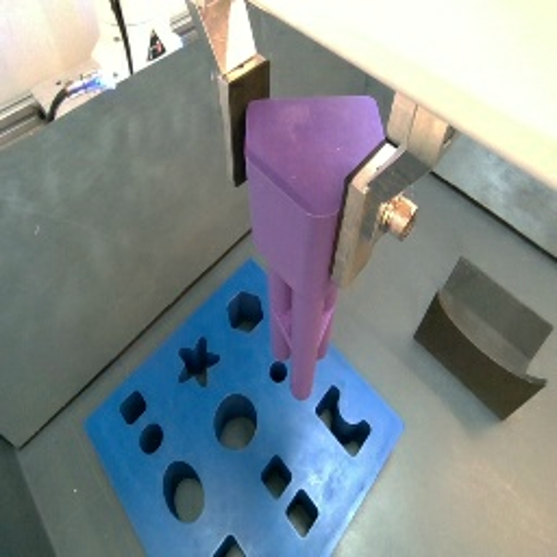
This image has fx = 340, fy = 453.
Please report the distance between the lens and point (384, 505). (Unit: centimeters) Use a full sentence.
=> Along the camera's viewing axis, point (384, 505) is 35.3 centimeters out.
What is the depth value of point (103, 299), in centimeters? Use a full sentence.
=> The range from the camera to point (103, 299) is 39.2 centimeters.
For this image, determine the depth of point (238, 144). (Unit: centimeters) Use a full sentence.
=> The depth of point (238, 144) is 15.9 centimeters.
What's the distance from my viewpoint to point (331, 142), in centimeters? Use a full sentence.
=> From the viewpoint of this photo, point (331, 142) is 14.2 centimeters away.
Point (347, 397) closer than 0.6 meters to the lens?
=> Yes
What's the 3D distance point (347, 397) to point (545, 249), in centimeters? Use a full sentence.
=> The direct distance between point (347, 397) and point (545, 249) works out to 38.1 centimeters.
